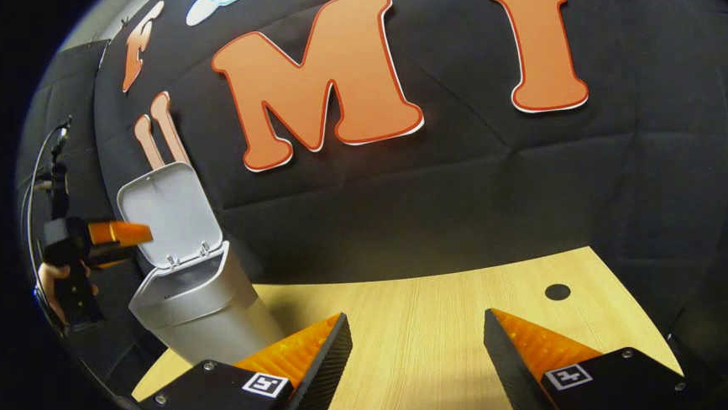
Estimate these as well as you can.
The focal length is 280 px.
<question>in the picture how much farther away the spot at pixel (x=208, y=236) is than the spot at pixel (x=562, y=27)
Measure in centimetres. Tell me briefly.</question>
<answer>It's 23 cm farther away.</answer>
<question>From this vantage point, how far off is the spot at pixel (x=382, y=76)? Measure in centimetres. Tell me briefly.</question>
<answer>About 42 cm.</answer>
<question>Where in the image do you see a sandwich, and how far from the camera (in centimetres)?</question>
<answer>No sandwich in view, so I can't say.</answer>
